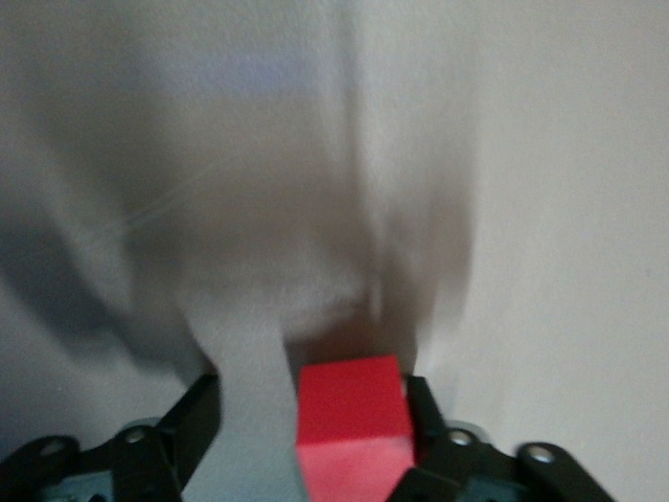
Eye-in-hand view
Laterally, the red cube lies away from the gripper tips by 1.5 cm to the right.
